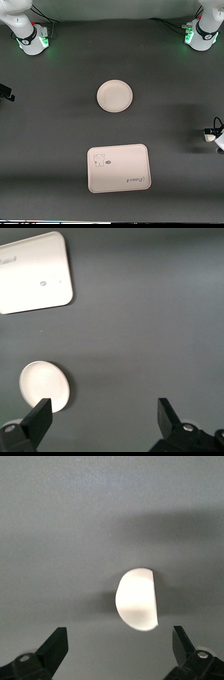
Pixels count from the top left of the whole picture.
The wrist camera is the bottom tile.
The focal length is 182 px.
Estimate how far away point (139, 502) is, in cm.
18.0
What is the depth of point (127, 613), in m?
0.194
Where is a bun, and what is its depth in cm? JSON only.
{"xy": [137, 599], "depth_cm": 19.1}
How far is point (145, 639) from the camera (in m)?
0.243
